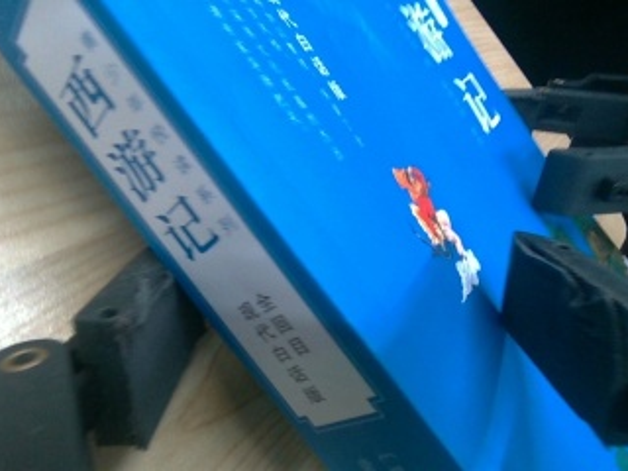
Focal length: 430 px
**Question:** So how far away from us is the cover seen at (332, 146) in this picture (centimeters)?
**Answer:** 9.2

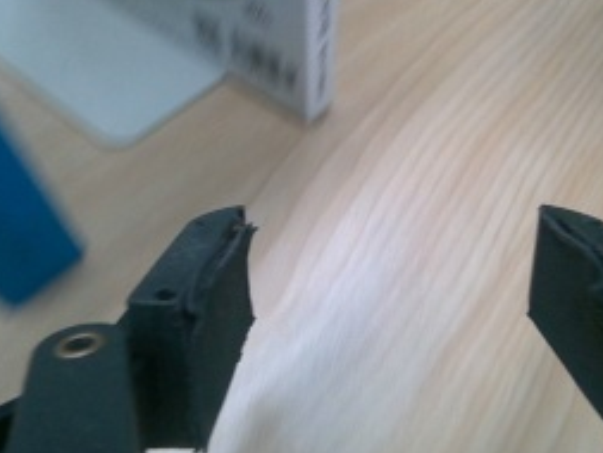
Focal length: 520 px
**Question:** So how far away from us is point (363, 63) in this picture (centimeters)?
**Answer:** 22.8

